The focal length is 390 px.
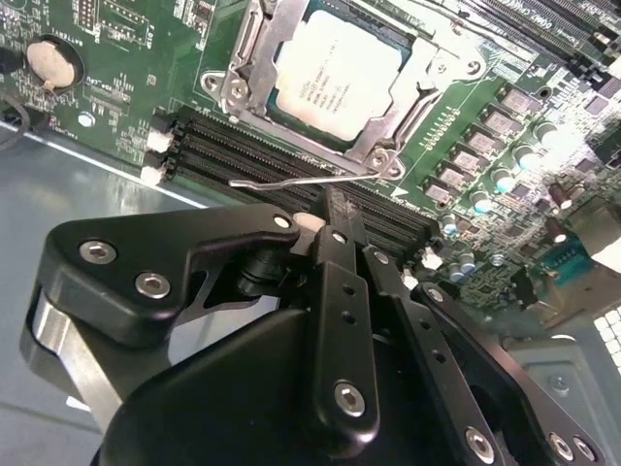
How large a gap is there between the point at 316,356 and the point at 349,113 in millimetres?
122

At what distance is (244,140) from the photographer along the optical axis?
0.186 metres

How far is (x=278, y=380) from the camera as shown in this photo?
2.71 inches

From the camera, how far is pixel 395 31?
14.4cm

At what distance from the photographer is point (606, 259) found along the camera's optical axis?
174 millimetres

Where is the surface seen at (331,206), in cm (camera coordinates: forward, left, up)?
(14.0, -0.8, 0.9)

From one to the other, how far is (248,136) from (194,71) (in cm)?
3.7

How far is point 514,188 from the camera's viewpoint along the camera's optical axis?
0.189 metres

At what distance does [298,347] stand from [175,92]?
14.5 cm

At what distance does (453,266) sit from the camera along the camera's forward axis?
0.226 m

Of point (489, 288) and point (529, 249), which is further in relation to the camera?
point (489, 288)

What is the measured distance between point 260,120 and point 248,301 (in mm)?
100

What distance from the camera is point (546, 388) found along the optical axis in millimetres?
177

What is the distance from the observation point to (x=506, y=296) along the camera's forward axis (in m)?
0.237

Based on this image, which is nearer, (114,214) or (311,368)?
(311,368)

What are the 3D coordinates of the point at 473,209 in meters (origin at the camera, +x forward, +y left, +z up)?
(0.200, -0.086, 0.011)

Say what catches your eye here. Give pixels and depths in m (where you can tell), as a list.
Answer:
- thin wire lever [303,181]
- green motherboard [116,79]: 0.175 m
- cpu [334,83]: 0.157 m

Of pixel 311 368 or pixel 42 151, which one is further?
pixel 42 151
